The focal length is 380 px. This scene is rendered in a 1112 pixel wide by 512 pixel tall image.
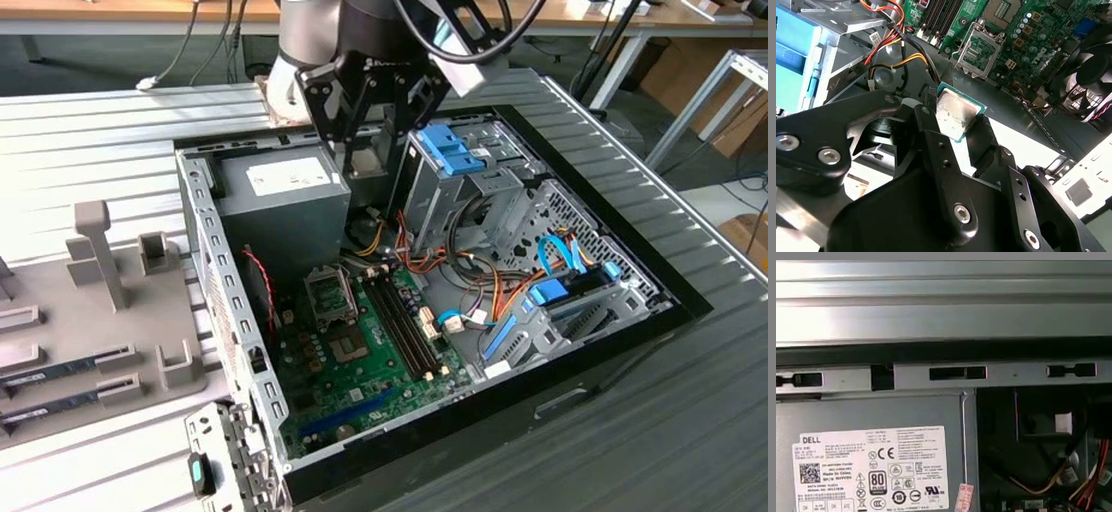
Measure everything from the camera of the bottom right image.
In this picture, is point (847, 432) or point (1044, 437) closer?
point (847, 432)

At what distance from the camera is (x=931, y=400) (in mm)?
191

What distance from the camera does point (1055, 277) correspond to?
353 mm

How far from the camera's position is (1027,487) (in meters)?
0.297

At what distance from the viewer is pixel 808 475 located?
0.630 feet

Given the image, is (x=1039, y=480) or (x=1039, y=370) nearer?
(x=1039, y=370)

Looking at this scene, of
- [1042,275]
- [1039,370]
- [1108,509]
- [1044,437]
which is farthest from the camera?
[1042,275]

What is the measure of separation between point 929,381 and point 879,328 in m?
0.190

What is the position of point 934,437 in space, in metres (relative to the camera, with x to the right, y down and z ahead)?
(-0.004, 0.026, 0.190)

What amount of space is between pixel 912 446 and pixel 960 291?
20.6 centimetres

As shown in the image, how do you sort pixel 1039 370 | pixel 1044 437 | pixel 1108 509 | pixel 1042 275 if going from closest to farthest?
pixel 1039 370 → pixel 1108 509 → pixel 1044 437 → pixel 1042 275

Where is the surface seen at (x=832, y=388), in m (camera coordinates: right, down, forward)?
(-0.053, 0.002, 0.185)

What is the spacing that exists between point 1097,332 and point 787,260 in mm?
294

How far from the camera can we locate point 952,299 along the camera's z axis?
1.172 ft

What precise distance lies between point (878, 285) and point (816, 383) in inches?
7.81

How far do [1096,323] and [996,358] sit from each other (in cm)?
20.8

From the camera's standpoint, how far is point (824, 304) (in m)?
0.364

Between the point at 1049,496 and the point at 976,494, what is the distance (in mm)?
156

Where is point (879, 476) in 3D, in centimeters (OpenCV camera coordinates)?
(-3.2, 4.6, 19.0)

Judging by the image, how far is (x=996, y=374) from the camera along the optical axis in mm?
181

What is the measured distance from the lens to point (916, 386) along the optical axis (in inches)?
7.20

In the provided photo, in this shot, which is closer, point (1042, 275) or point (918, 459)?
point (918, 459)

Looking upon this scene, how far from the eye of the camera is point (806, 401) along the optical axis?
19.4 cm
